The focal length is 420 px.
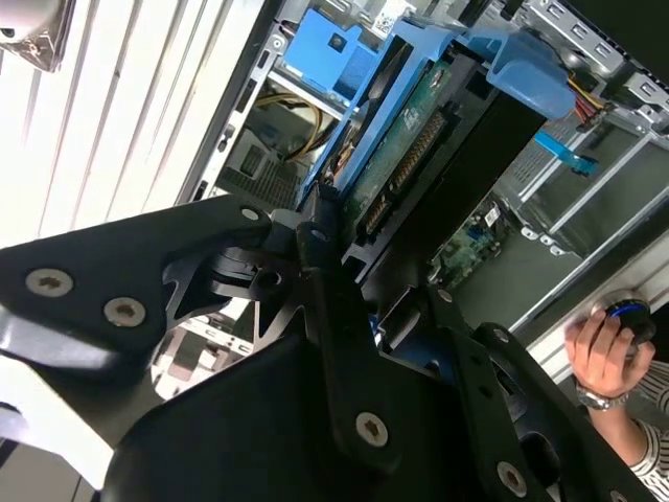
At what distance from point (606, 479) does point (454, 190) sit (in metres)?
0.073

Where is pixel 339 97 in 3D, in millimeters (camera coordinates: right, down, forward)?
(5, -111, 304)

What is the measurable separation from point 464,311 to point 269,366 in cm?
48.6

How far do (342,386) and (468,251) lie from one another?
0.501m

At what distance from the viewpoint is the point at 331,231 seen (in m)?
0.129

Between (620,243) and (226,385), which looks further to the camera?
(620,243)

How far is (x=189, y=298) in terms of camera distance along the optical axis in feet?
0.324

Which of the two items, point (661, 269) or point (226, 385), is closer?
point (226, 385)

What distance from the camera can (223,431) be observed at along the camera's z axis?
2.37 inches

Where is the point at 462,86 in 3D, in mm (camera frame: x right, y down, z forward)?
(34, -42, 107)

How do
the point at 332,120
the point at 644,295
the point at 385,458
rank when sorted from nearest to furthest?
the point at 385,458
the point at 332,120
the point at 644,295

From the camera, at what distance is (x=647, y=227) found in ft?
1.112

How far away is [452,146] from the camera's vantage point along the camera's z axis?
110mm

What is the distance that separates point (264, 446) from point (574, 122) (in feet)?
1.241

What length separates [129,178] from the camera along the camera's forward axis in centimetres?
52.6

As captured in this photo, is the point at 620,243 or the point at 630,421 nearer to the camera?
the point at 620,243

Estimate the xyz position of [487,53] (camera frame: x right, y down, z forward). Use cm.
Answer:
(4.1, -5.1, 10.8)

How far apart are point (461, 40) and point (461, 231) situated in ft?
1.410

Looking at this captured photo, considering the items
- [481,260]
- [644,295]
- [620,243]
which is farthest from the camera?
[644,295]

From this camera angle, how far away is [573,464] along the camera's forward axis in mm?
85

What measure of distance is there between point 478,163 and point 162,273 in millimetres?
83

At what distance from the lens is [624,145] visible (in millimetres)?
415

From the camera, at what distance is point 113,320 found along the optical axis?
0.214ft
